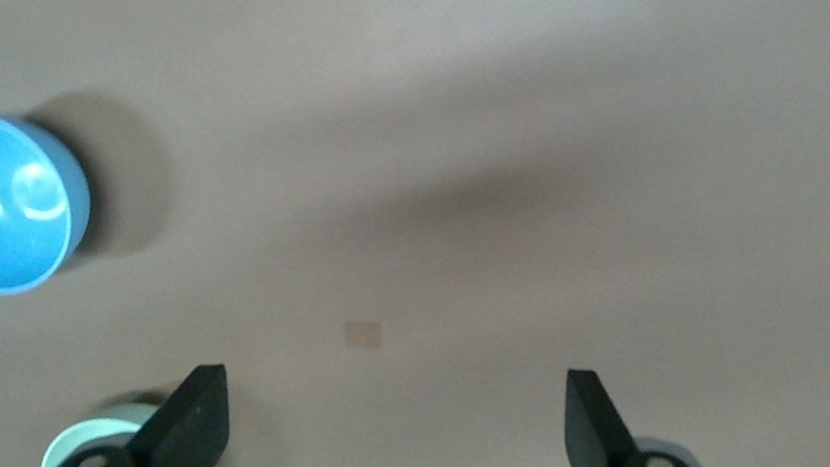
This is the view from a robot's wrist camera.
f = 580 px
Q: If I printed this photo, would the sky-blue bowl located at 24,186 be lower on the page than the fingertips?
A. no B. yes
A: A.
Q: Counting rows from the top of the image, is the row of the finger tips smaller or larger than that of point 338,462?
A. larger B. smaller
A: B.
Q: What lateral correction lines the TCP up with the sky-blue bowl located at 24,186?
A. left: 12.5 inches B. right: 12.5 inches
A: A.
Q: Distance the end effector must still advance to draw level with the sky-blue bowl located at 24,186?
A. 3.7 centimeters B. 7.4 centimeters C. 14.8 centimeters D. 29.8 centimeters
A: D.
